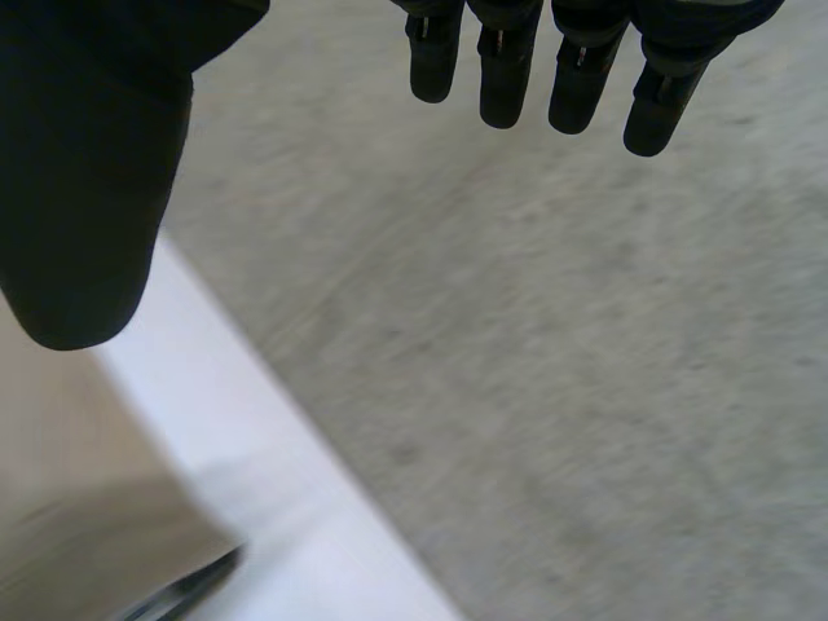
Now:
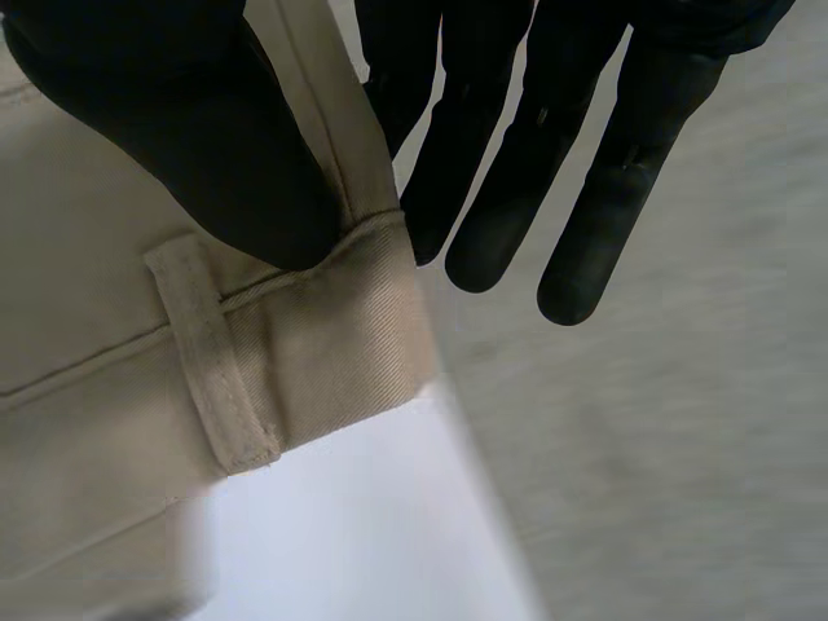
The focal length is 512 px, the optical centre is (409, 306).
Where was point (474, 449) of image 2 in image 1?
[421, 571]
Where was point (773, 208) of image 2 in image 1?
[621, 238]
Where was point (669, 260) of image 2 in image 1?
[549, 311]
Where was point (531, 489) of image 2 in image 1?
[495, 596]
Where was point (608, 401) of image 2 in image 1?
[541, 471]
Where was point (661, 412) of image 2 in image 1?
[595, 465]
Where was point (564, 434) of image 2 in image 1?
[509, 521]
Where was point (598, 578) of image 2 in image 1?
out of view
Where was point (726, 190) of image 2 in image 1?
[575, 232]
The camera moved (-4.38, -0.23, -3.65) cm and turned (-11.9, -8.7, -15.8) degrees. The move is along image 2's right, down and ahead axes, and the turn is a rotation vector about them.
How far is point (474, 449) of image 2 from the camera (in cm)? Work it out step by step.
Same point in image 1: (421, 571)
Lens distortion: small
With the camera's turn undone = (421, 571) rotated by (11.9, 8.7, 15.8) degrees = (441, 454)
Parallax in x = 441 - 474 = -33 px
Pixels from centre = 441 - 409 = 32 px
Depth = (focal length * move right - pixels from centre * move ahead) / parallax = (512 * (-4.38) - 32 * (-3.65)) / (-33) = (-2242.56 - (-116.8)) / (-33) = -2125.76 / (-33) = 64.4 cm
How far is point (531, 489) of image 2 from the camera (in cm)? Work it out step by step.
Same point in image 1: (495, 596)
Lens distortion: small
With the camera's turn undone = (495, 596) rotated by (11.9, 8.7, 15.8) degrees = (501, 496)
Parallax in x = 501 - 531 = -30 px
Pixels from centre = 501 - 409 = 92 px
Depth = (focal length * move right - pixels from centre * move ahead) / parallax = (512 * (-4.38) - 92 * (-3.65)) / (-30) = (-2242.56 - (-335.8)) / (-30) = -1906.76 / (-30) = 63.6 cm
